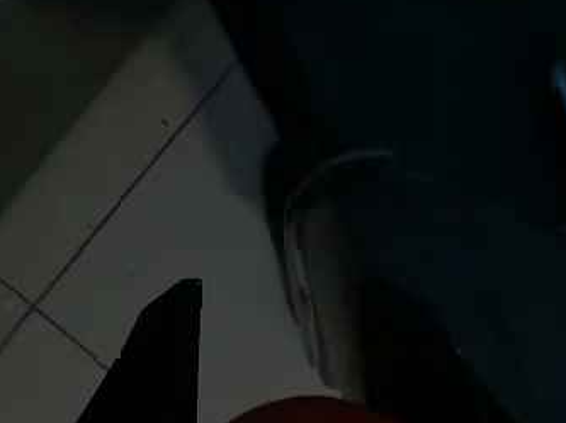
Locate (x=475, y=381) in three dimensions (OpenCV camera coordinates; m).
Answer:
(0.023, 0.021, 0.085)

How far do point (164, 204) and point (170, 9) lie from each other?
0.173 meters

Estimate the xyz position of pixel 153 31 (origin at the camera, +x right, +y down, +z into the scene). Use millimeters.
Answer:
(-113, -158, 592)

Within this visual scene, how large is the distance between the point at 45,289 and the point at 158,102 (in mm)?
205

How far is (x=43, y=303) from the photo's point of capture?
24.68 inches

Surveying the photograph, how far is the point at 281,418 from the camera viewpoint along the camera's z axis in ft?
0.229

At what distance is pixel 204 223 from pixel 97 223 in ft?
0.323

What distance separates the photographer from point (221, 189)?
62.0 centimetres

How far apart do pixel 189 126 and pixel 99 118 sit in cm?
8.1

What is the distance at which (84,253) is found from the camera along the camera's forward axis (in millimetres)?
620

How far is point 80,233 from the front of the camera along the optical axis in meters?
0.616

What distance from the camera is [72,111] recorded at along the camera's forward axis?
1.905 ft

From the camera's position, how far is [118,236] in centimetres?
62.1

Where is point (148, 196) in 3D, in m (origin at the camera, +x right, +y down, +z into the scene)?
(-0.123, -0.014, 0.618)

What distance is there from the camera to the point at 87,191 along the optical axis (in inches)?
24.08

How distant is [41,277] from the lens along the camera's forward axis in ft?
2.043
